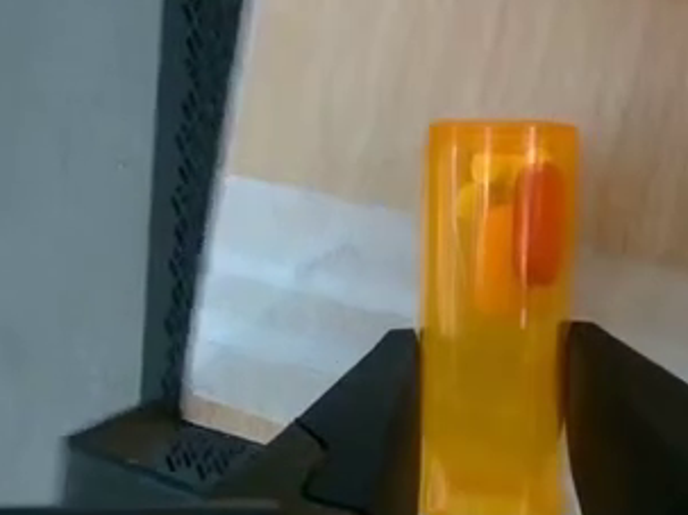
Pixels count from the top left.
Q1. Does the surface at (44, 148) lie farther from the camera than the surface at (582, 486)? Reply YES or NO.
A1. YES

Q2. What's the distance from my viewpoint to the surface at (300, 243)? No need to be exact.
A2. about 0.14 m

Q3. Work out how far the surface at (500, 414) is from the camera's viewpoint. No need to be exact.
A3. about 0.10 m

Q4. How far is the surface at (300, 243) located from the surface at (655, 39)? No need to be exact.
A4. about 0.07 m

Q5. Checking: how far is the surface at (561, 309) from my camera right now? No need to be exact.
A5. about 0.10 m

